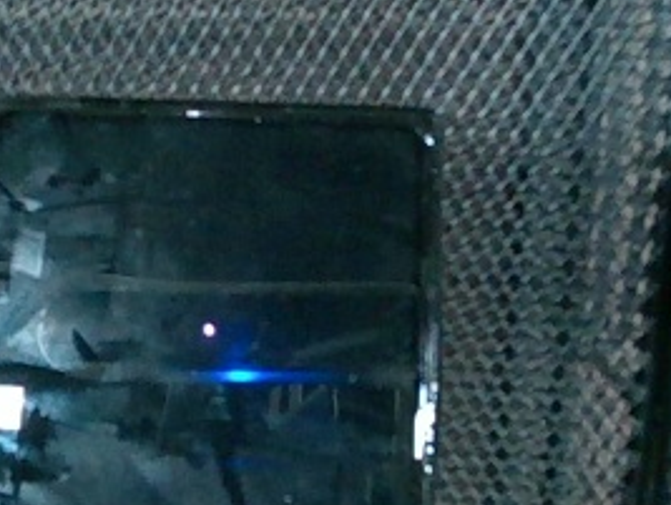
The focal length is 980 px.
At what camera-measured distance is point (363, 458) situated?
0.146 meters

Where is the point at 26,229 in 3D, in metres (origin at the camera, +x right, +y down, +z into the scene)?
(-0.047, -0.003, 0.144)

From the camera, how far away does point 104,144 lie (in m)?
0.145

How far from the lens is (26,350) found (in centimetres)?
14.3

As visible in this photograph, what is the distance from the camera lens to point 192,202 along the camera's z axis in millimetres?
145

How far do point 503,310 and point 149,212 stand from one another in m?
0.160

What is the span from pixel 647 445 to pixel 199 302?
0.082m

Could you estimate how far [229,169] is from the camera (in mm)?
146

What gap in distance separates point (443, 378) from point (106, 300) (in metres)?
0.162

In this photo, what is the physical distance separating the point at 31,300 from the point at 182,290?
0.023 m

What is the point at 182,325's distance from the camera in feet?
0.474

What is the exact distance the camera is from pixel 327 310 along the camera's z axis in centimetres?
14.6

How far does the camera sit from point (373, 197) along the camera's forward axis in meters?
0.147

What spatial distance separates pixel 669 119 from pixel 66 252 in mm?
97

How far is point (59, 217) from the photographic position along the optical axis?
14.4cm

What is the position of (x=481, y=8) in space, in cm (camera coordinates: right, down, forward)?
(4.0, -6.7, 27.1)

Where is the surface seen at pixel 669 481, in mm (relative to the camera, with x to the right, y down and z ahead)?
(55, 38, 165)
